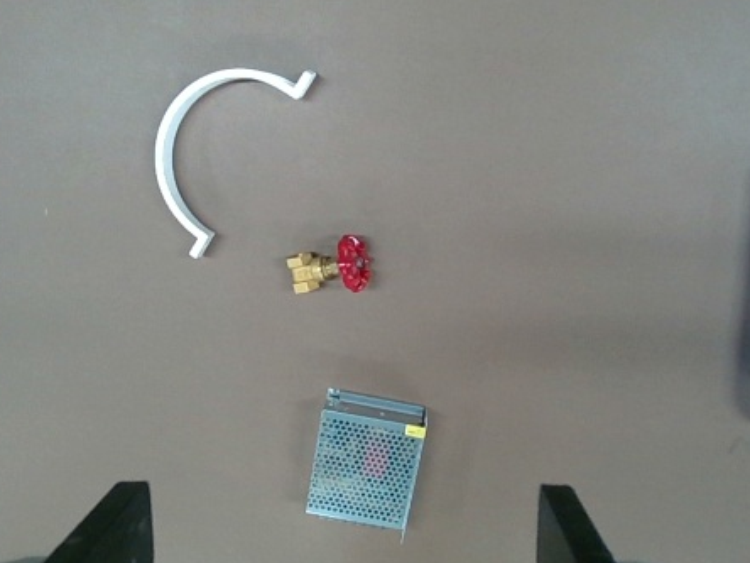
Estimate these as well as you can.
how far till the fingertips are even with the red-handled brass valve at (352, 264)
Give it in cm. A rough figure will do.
around 41 cm

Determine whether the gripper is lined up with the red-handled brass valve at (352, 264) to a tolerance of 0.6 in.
no

